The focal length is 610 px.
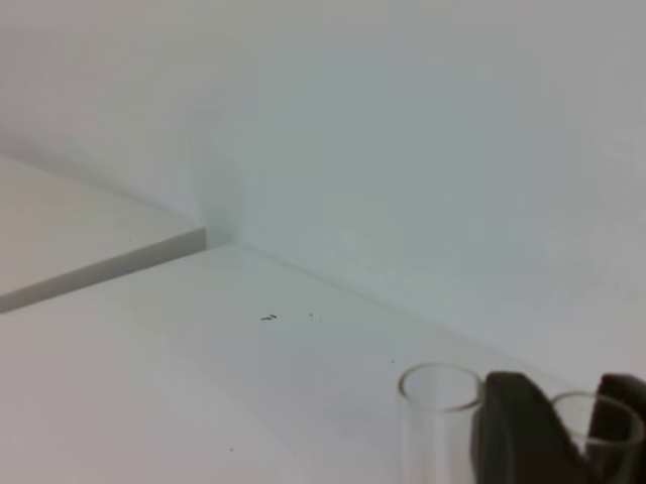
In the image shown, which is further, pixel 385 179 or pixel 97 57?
pixel 97 57

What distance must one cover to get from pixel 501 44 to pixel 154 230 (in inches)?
13.00

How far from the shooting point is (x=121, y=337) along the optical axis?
38.9cm

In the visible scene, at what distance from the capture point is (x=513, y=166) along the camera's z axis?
1.190 ft

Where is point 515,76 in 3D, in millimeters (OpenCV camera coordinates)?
(113, -103, 345)

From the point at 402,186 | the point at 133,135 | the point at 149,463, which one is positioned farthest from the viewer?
the point at 133,135

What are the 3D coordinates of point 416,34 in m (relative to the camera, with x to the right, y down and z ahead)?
(0.063, -0.137, 0.375)

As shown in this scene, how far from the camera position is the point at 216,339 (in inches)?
15.43

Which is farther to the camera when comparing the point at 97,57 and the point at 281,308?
the point at 97,57

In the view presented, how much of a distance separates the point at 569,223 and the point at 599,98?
0.232 ft

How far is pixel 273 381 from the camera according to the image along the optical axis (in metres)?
0.357

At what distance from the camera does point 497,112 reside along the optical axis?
14.08 inches

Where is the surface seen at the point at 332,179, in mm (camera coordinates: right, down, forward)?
(15, -59, 454)

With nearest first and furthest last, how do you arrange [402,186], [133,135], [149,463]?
[149,463], [402,186], [133,135]

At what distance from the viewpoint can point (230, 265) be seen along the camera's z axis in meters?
0.477

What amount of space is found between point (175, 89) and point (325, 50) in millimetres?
173

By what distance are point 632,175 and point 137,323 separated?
0.305m

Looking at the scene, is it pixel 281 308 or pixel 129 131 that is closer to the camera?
pixel 281 308

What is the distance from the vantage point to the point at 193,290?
1.445 ft

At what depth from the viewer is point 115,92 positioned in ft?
1.950

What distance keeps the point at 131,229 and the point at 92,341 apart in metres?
0.177

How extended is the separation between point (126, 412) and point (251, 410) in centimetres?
6.6

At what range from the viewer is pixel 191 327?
0.401m
